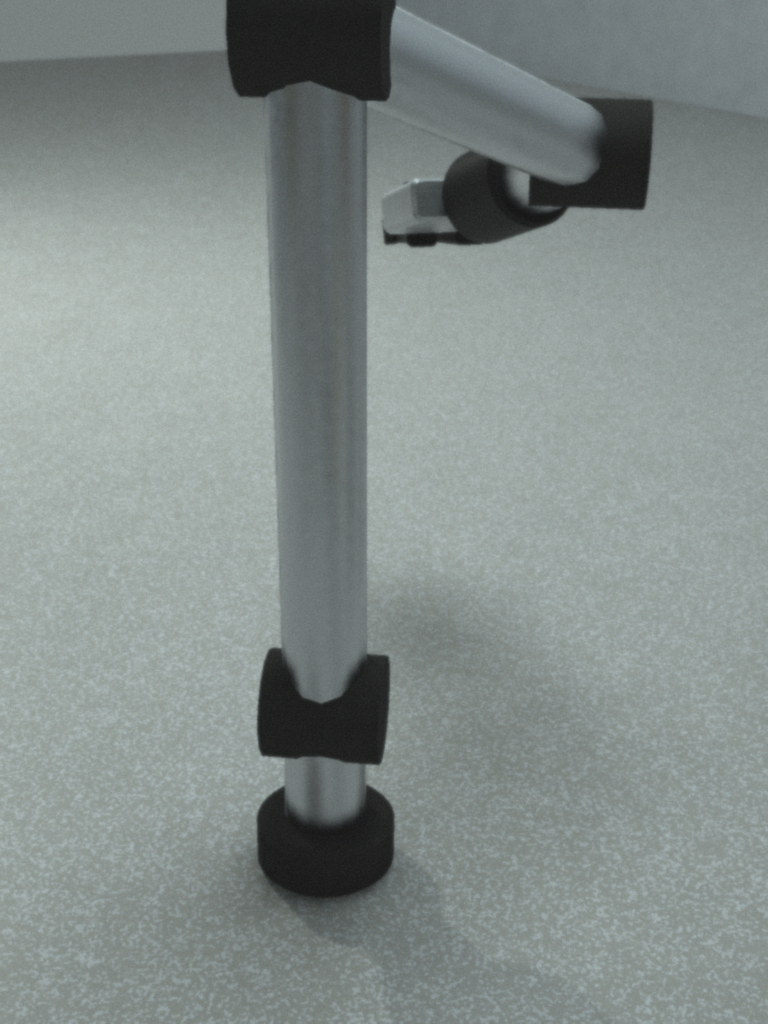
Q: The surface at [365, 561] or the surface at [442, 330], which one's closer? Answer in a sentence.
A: In the depth comparison of the surface at [442, 330] and the surface at [365, 561], the closer one is the surface at [365, 561].
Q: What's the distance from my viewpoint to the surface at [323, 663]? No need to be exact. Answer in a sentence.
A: Seen from the camera, the surface at [323, 663] lies at a depth of 808 mm.
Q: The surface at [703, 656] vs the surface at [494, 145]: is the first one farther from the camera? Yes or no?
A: yes
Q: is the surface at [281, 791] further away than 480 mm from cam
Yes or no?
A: yes
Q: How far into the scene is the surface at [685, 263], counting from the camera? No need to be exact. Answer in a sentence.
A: From the viewpoint of this photo, the surface at [685, 263] is 2321 mm away.
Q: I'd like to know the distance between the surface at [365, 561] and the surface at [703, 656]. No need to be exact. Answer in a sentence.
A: The straight-line distance between the surface at [365, 561] and the surface at [703, 656] is 440 mm.
